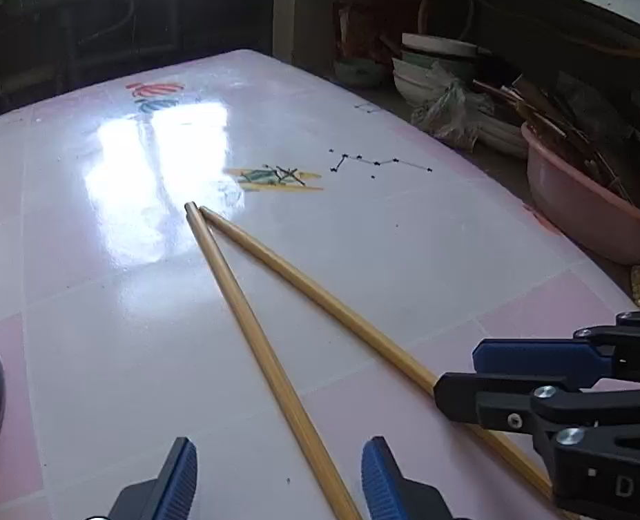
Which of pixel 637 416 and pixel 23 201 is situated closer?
pixel 637 416

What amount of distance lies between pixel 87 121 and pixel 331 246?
303 millimetres

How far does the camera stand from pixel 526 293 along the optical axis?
21.5 cm

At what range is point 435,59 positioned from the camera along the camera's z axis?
707mm

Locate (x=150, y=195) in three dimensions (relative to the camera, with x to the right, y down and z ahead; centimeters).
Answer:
(-10.6, -4.5, 25.4)

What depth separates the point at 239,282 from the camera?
0.197 meters

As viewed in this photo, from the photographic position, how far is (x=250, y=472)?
0.126 meters

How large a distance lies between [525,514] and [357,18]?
1.053 metres

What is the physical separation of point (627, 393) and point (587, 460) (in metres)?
0.030

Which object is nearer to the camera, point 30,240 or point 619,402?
point 619,402

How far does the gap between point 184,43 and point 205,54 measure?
8.5 cm

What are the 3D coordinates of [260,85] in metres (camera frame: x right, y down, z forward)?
(-0.061, -0.199, 0.449)

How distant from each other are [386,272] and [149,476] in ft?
0.478

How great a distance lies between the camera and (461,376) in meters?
0.139

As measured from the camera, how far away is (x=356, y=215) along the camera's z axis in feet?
0.822

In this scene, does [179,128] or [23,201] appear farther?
[179,128]

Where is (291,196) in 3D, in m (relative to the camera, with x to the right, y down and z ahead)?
(-0.017, -0.040, 0.261)

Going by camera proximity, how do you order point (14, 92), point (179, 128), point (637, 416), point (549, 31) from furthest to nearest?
point (14, 92) > point (549, 31) > point (179, 128) > point (637, 416)

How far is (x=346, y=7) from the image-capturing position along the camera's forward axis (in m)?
0.900

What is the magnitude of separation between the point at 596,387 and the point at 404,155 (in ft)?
0.721

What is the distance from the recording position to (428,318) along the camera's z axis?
19.2 cm

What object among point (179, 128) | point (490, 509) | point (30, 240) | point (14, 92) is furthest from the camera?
point (14, 92)

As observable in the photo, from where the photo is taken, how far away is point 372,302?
0.195 metres
